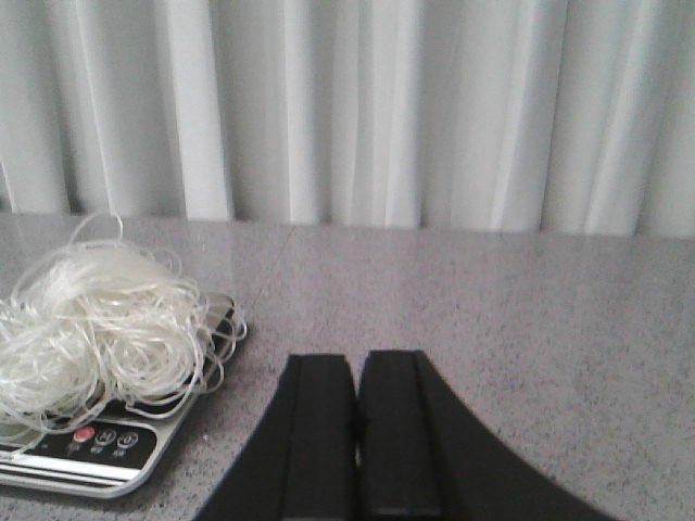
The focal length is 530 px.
Distance of the spot at (315, 208) from the lens (millimetres)? Digits only. 746
i need the depth for the spot at (444, 386)
Use millimetres. Digits only. 92
In this picture, how far from the camera is the spot at (552, 155) (millimetres)? Digits only. 686
Let me know the depth of the spot at (241, 283). Use millimetres. Digits only. 566
Compare the spot at (615, 468) with the spot at (102, 124): which one is closer to the camera? spot at (615, 468)
Determine the distance from the spot at (315, 208) to the spot at (102, 124). Use millimetres. Digits only. 298
Checking: how far is the spot at (36, 454) from my camera right now (millimetres)? Digits only. 323
